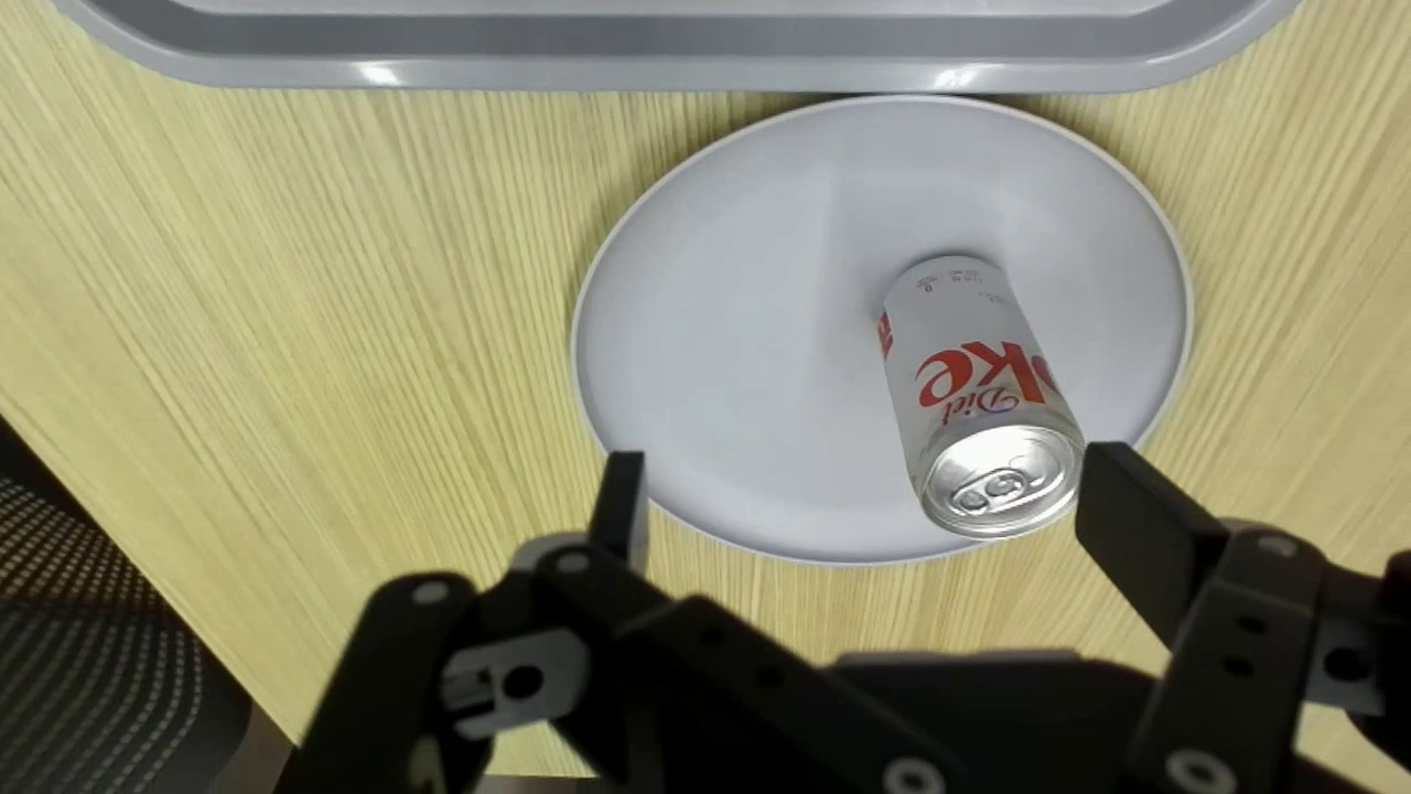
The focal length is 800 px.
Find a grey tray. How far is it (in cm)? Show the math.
Pixel: (663, 73)
Edge pixels: (110, 46), (1245, 46)
Size in the image = 1245 - 110 = 1135 px
Actual size ≈ 37.6 cm
Depth = focal length * actual size / size in the image = 800 * 37.6 / 1135 = 26.5 cm
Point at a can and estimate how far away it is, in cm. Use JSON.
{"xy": [970, 365], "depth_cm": 26.9}
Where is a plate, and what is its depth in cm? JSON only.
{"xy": [729, 332], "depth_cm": 36.1}
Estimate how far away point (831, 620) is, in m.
0.51
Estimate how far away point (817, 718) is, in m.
0.08
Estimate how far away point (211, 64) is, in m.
0.28
